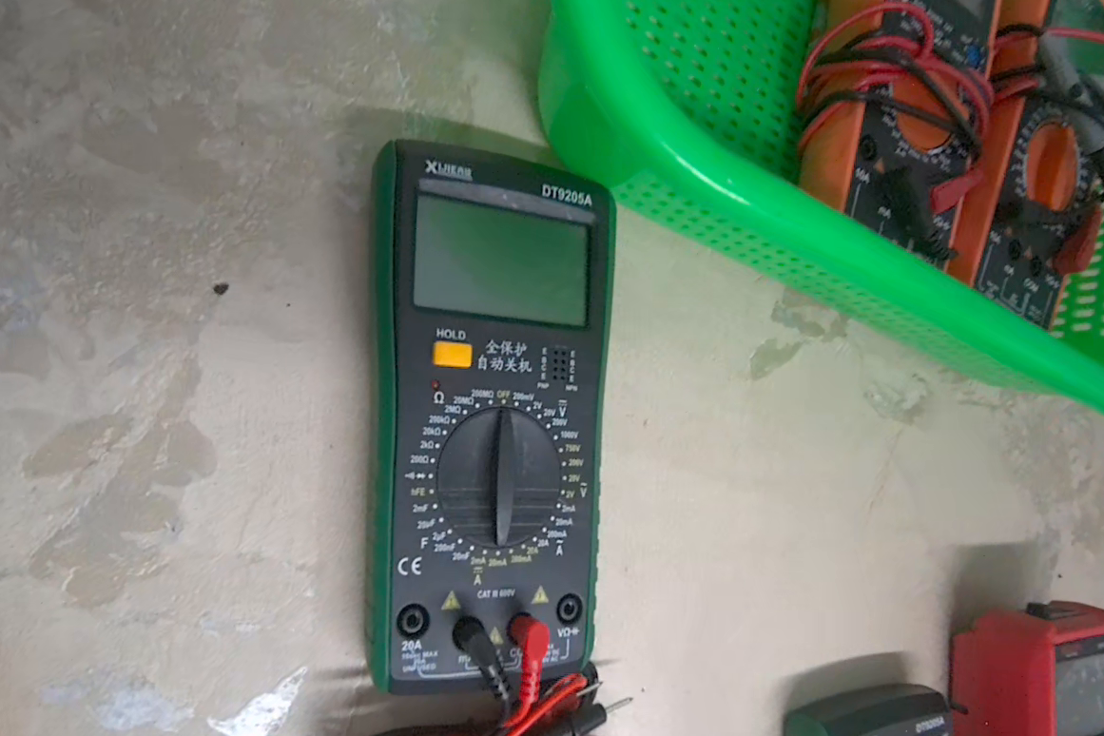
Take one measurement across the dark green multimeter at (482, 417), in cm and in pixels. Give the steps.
Actual size ≈ 7.5 cm
Opposite edges: (378, 416), (599, 419)
Apparent size = √((599 - 378)² + (419 - 416)²) = 221 px
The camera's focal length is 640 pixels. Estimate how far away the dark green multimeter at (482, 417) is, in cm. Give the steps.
Distance from the camera = focal length · actual size / apparent size = 640 · 7.5 / 221 = 21.7 cm
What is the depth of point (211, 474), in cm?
19.9
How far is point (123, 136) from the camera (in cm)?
19.0
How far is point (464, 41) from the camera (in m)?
0.23
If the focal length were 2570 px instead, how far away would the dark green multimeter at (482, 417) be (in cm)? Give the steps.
Distance from the camera = focal length · actual size / apparent size = 2570 · 7.5 / 221 = 87.2 cm
